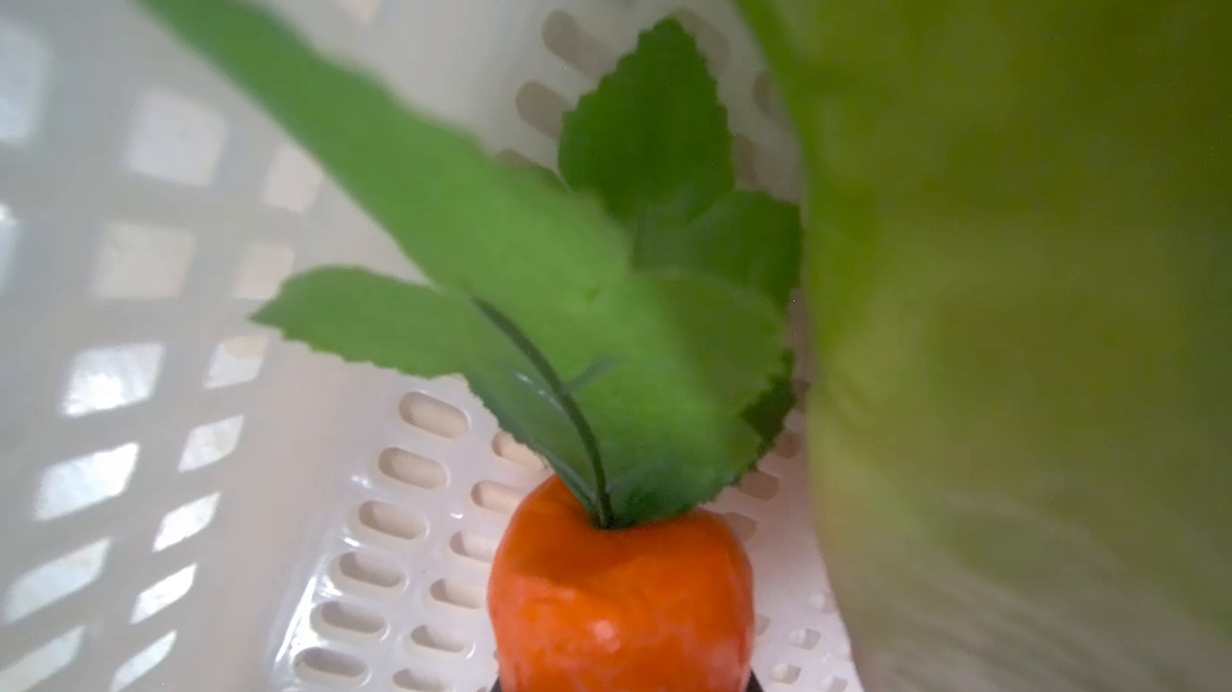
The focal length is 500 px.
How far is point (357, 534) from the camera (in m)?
0.091
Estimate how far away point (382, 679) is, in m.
0.101
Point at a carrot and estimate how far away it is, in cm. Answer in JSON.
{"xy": [621, 650], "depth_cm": 6.0}
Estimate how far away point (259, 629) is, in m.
0.091
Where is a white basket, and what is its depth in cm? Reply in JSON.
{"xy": [372, 588], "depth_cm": 9.5}
